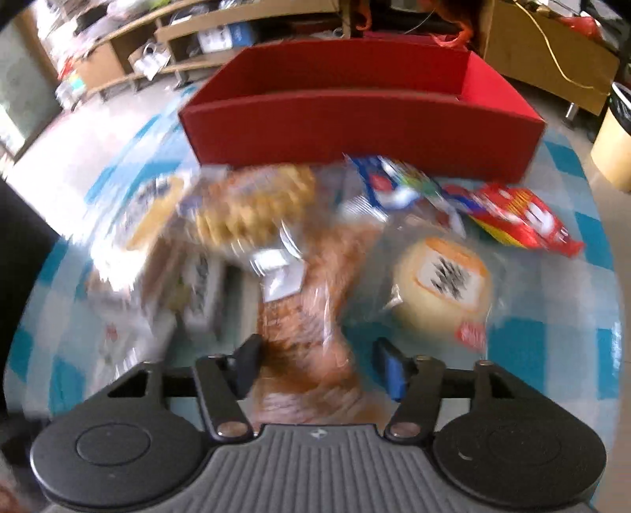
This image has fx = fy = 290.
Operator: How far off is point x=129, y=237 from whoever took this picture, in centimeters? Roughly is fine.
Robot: 18
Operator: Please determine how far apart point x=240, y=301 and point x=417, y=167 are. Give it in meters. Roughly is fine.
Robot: 0.16
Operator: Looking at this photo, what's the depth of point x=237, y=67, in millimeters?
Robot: 257
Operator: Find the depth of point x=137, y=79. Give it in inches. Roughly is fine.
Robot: 41
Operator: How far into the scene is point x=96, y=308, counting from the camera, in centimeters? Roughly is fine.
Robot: 17
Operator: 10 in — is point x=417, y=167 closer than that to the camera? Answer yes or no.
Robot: Yes.
